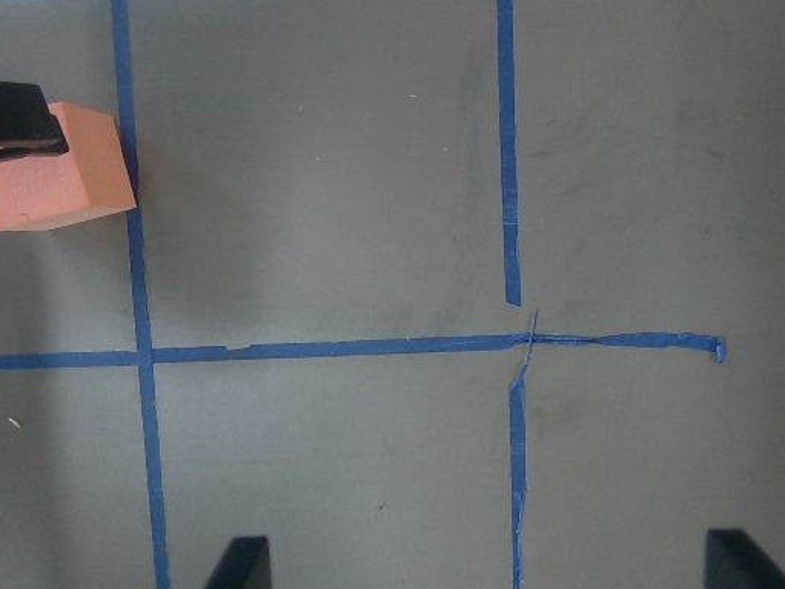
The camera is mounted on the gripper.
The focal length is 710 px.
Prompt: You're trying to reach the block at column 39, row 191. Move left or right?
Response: Left.

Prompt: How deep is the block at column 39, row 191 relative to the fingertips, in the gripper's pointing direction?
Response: 24.7 cm.

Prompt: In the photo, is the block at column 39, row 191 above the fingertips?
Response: Yes.

